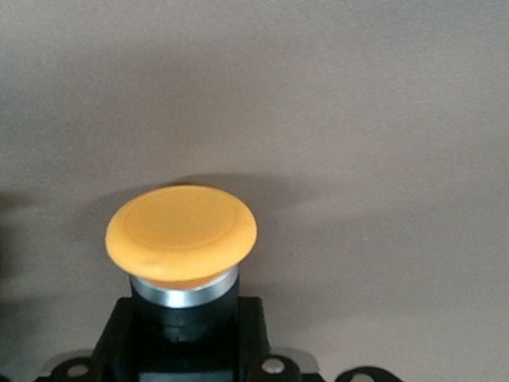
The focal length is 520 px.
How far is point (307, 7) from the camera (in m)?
0.142
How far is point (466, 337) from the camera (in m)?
0.174
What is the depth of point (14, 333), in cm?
17.1
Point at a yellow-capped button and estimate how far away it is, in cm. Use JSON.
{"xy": [178, 236], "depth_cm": 12.9}
